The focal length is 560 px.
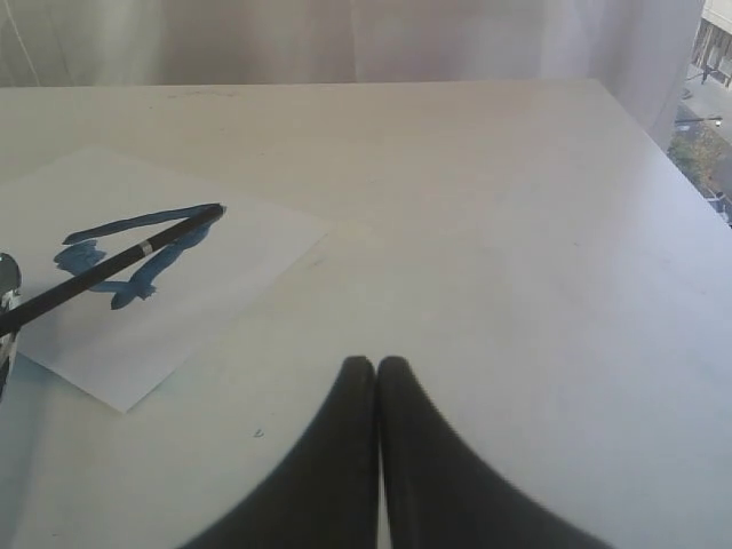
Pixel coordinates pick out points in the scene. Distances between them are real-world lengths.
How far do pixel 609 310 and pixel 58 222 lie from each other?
0.423 m

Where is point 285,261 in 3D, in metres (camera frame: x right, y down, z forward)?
(-0.059, 0.008, 0.415)

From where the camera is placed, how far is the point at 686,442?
28.6 centimetres

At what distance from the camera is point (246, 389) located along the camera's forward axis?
1.040 feet

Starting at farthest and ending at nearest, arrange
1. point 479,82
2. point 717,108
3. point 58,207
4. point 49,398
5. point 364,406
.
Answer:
point 717,108 > point 479,82 > point 58,207 > point 49,398 > point 364,406

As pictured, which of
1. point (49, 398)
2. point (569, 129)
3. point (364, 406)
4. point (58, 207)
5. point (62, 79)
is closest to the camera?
point (364, 406)

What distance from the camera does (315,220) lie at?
1.508ft

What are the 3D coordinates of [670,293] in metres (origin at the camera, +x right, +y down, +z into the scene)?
(0.204, 0.029, 0.379)

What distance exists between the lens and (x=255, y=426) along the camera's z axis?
0.297 m

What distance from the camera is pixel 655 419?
0.297m

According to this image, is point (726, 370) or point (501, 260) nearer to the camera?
point (726, 370)

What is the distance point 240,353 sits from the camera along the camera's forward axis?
33.9 centimetres

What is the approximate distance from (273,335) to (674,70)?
67.9cm

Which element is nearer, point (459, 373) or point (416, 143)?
point (459, 373)

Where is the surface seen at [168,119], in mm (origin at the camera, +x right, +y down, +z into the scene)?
(-220, -146, 636)

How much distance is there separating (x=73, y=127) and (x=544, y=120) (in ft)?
1.689

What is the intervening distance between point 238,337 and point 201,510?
112 mm

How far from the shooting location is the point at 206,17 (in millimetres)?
745

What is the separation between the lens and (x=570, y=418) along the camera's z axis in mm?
298

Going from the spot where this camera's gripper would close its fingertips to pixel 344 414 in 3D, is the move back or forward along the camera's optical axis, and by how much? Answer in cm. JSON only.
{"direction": "back", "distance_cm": 2.8}

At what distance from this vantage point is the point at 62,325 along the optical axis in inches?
14.30

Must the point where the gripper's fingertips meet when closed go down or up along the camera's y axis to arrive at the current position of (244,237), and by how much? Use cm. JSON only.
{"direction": "up", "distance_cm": 4.4}

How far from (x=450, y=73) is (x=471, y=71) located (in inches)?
1.14

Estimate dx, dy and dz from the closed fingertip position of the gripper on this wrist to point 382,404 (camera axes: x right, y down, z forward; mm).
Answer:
(2, -7, -22)

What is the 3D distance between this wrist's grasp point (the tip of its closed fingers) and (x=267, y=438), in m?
0.189

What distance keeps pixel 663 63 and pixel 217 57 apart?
594 millimetres

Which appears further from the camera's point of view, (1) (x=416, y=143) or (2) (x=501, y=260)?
(1) (x=416, y=143)
